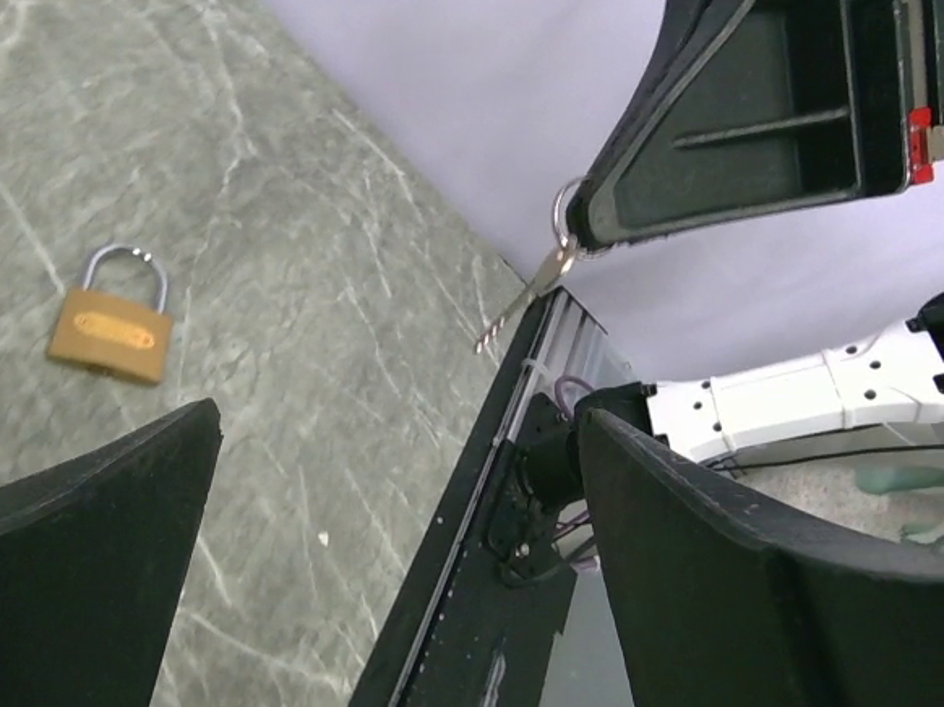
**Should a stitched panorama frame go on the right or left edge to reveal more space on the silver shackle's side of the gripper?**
left

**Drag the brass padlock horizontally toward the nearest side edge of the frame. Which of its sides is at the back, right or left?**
right

